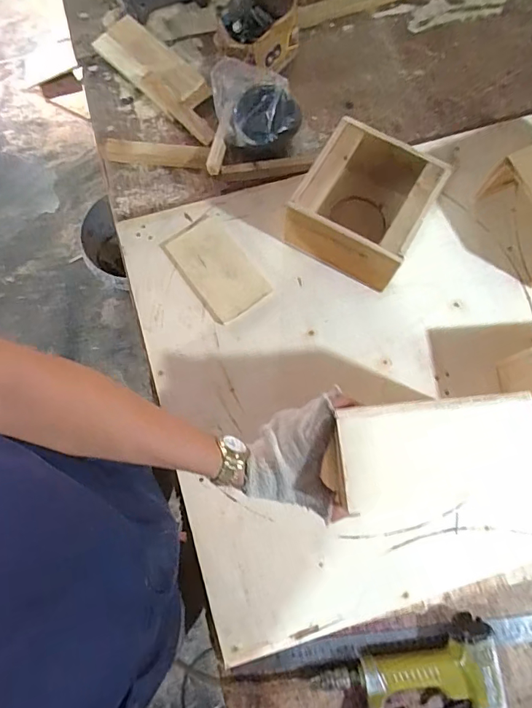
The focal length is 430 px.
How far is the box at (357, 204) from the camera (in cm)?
62.6
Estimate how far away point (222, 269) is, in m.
0.645
